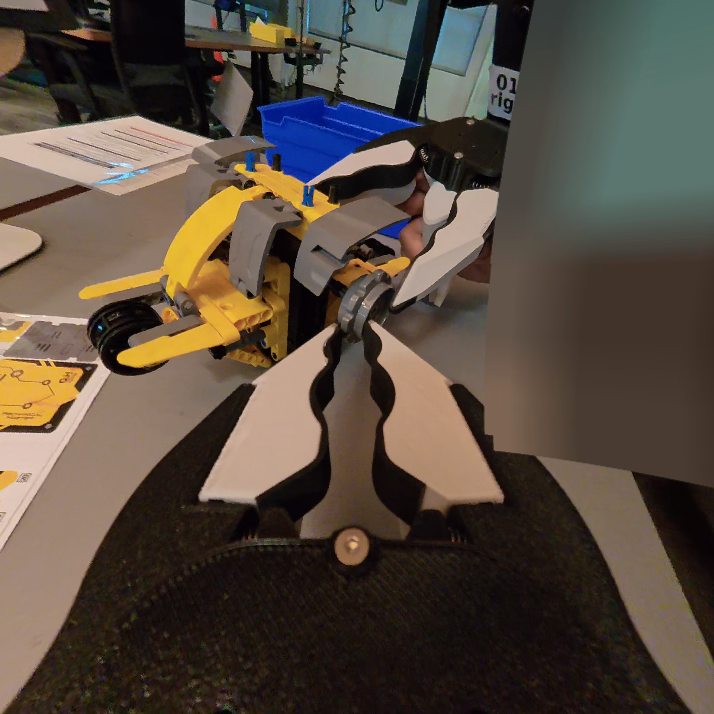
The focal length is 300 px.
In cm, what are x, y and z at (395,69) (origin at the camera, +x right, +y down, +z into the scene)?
(58.3, -439.2, 458.0)

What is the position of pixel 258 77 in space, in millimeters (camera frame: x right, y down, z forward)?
(-1012, -2872, 3083)

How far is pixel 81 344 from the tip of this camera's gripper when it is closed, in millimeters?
202

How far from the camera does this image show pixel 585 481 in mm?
211

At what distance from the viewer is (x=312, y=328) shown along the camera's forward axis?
17.2 cm

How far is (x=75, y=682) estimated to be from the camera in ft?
0.133

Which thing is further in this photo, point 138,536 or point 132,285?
point 132,285

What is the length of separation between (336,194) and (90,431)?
7.59 inches

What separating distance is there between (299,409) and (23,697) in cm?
6.2

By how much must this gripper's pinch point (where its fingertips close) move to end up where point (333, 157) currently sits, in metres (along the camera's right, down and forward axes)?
(-0.028, -0.226, 0.208)

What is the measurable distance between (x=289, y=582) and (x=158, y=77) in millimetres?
2332

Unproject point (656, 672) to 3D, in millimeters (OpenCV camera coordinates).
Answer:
(42, 45, 42)

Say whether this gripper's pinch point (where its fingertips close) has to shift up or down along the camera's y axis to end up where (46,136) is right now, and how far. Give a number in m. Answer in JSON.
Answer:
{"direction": "up", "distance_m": 0.299}

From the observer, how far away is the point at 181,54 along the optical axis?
1603 mm

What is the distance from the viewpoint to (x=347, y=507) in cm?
17.1

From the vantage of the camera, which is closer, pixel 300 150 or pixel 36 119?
pixel 300 150

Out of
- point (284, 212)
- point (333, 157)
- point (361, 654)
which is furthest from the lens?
point (333, 157)

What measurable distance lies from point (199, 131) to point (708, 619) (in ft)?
9.108

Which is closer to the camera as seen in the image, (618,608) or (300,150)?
(618,608)

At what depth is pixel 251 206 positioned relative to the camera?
128mm

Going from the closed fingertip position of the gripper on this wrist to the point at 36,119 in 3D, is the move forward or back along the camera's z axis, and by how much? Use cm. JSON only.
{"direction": "forward", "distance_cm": 217.3}

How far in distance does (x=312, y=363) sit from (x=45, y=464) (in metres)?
0.166

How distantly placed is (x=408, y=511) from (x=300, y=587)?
3.3 cm

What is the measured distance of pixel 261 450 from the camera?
0.242ft

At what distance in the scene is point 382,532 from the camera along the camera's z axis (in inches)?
6.51

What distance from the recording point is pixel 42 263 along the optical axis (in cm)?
25.7

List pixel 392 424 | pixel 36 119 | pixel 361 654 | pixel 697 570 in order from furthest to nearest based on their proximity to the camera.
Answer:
pixel 36 119, pixel 697 570, pixel 392 424, pixel 361 654
